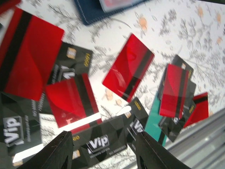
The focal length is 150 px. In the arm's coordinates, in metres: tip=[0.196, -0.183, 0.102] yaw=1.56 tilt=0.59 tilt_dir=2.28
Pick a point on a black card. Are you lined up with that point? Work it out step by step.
Black card: at (112, 135)
Where the gripper would land: (69, 108)
Error right in the picture ≈ 0.059 m
Error up in the picture ≈ -0.043 m
Picture right, in the arm's axes = (cos(yaw), sin(yaw)) = (cos(1.56), sin(1.56)) = (0.011, 1.000)
Picture up, in the arm's axes = (-sin(yaw), cos(yaw)) = (-1.000, 0.011)
Move = error right × picture right + error up × picture up = 0.059 × (0.011, 1.000) + (-0.043) × (-1.000, 0.011) = (0.044, 0.059) m
New position = tip + move = (0.196, -0.183) + (0.044, 0.059) = (0.240, -0.124) m
Length of the move = √(0.044² + 0.059²) = 0.074 m
Lined up (within 0.02 m)? 0.074 ≥ 0.02, so no
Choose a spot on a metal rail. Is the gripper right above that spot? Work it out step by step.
Metal rail: at (205, 130)
Where the gripper would land: (69, 108)
Error right in the picture ≈ 0.275 m
Error up in the picture ≈ -0.076 m
Picture right, in the arm's axes = (cos(yaw), sin(yaw)) = (cos(1.56), sin(1.56)) = (0.011, 1.000)
Picture up, in the arm's axes = (-sin(yaw), cos(yaw)) = (-1.000, 0.011)
Move = error right × picture right + error up × picture up = 0.275 × (0.011, 1.000) + (-0.076) × (-1.000, 0.011) = (0.079, 0.274) m
New position = tip + move = (0.196, -0.183) + (0.079, 0.274) = (0.275, 0.091) m
Length of the move = √(0.079² + 0.274²) = 0.285 m
Lined up (within 0.02 m)? 0.285 ≥ 0.02, so no
